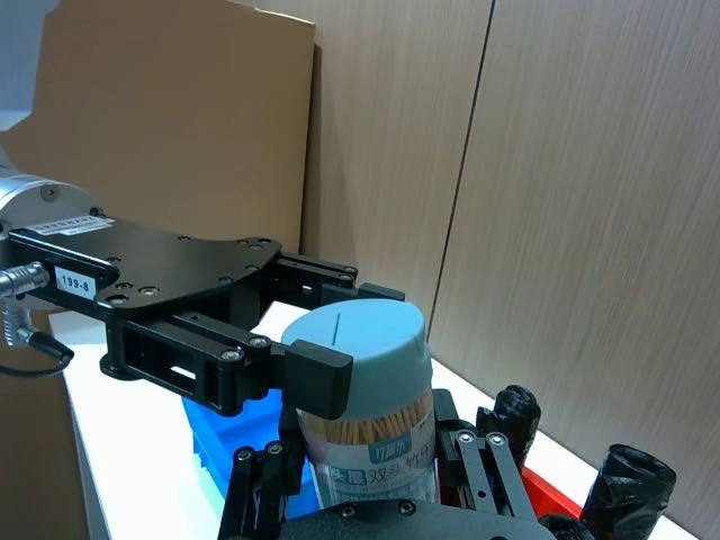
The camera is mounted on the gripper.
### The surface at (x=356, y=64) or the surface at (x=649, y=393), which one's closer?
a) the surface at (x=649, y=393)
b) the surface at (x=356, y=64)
a

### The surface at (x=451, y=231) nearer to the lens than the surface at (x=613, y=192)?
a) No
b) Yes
a

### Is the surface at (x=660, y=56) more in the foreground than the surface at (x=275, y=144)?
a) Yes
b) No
a

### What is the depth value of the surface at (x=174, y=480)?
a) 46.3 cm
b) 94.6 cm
a

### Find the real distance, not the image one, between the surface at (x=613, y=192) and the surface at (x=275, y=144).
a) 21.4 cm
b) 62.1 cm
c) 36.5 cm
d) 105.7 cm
b

